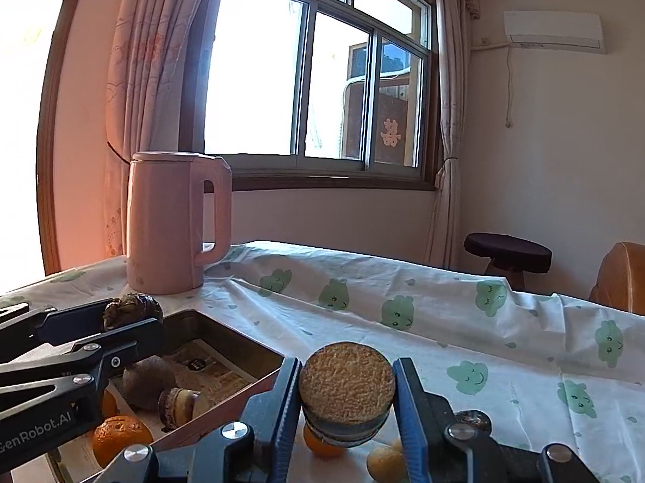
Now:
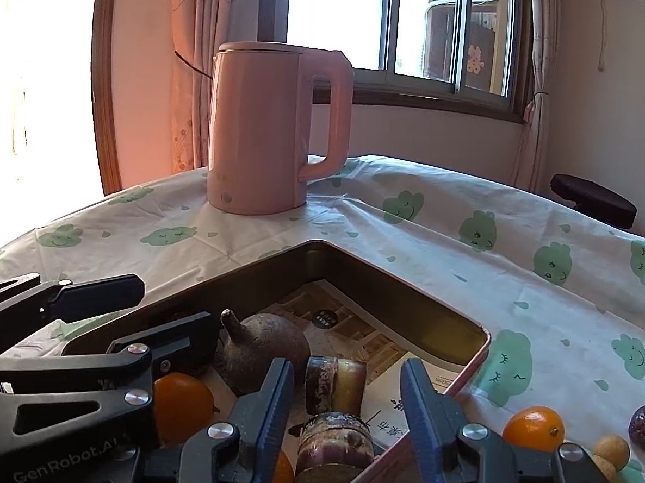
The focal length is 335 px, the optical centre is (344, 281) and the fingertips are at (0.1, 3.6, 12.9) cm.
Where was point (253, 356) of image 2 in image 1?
[136, 377]
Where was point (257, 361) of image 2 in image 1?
[138, 381]
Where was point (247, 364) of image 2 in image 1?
[132, 382]
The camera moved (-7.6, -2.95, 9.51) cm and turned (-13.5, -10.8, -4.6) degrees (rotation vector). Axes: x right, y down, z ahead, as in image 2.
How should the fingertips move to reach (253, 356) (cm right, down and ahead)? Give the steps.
In image 1: (136, 377)
Lens distortion: too large to triangulate
Depth by eye: about 15.8 cm
Right of the camera: about -4.5 cm
Down from the camera: about 3.7 cm
From the fingertips = (right, down, depth) - fingertips = (-4.5, 3.7, 15.8) - (0.1, 3.6, 12.9) = (-4.6, 0.1, 2.9) cm
Between the fingers? no
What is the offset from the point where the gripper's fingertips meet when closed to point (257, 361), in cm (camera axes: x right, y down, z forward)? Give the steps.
In image 1: (138, 381)
Lens distortion: too large to triangulate
Depth by eye: about 15.7 cm
Right of the camera: about -4.3 cm
Down from the camera: about 4.0 cm
From the fingertips = (right, down, depth) - fingertips = (-4.3, 4.0, 15.7) - (0.1, 3.6, 12.9) = (-4.4, 0.4, 2.8) cm
Between the fingers? no
